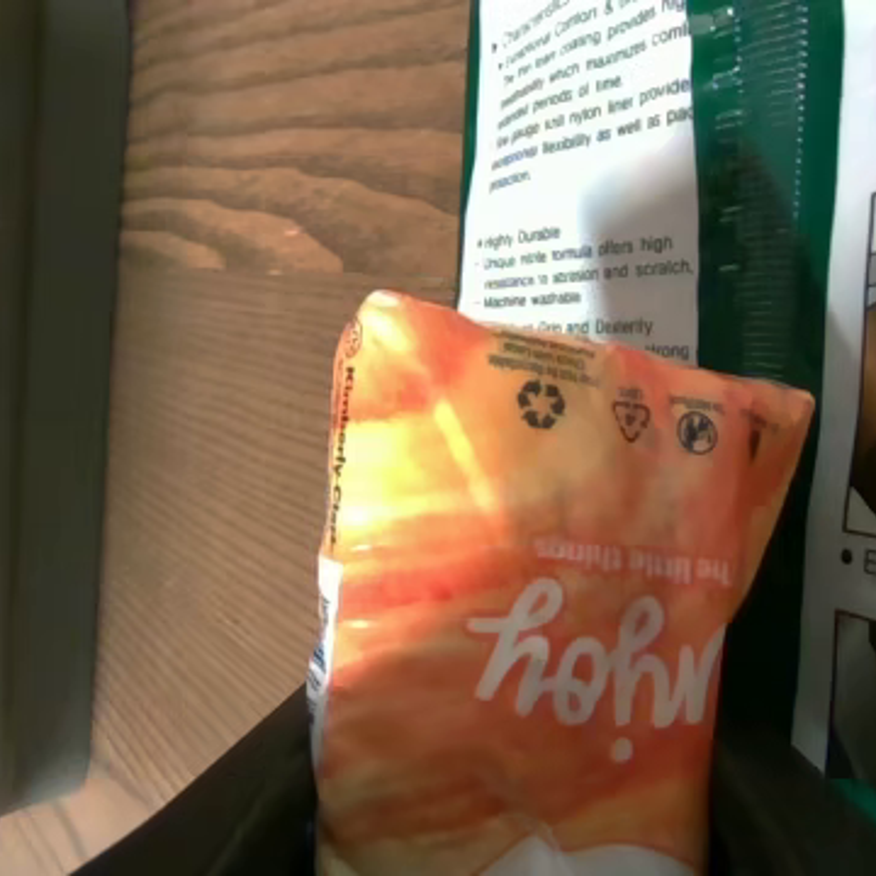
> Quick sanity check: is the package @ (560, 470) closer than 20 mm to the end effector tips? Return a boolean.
False
